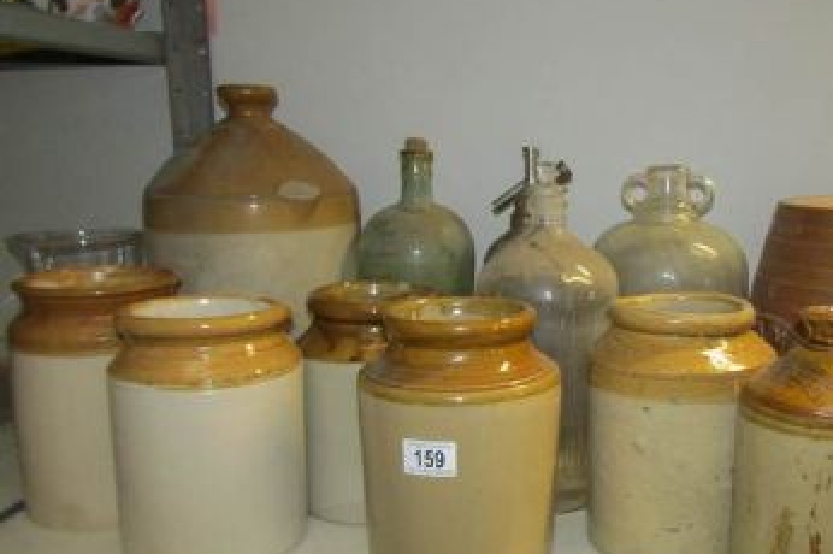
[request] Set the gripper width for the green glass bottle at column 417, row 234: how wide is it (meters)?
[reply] 0.103
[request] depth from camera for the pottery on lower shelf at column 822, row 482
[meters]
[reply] 0.835
